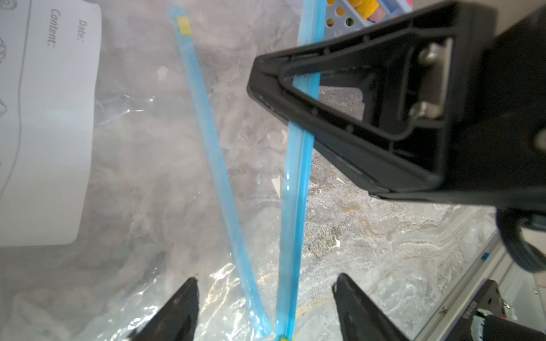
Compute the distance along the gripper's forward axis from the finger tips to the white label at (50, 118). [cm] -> 6.1 cm
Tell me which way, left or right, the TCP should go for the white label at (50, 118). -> left
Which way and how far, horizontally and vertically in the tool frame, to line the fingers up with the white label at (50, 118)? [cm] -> left by 13.9 cm, up by 6.3 cm
